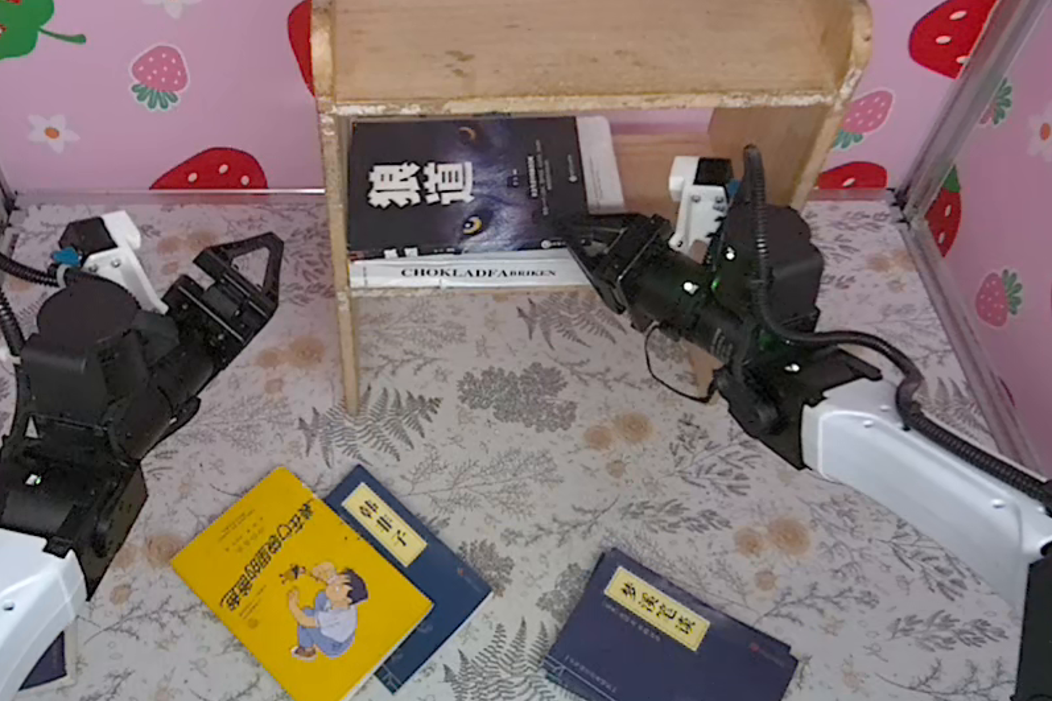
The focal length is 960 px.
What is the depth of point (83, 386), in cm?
54.8
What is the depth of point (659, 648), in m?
0.856
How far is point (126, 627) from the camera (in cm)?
89.3
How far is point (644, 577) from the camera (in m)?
0.886
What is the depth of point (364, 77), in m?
0.727
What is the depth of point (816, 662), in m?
0.870
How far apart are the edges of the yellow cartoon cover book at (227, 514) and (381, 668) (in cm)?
20.7
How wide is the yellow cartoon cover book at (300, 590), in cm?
14.5
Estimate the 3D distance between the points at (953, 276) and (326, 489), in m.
0.834
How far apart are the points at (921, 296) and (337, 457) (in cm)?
72.7
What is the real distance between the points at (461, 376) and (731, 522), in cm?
31.8
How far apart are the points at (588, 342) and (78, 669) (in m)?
0.619
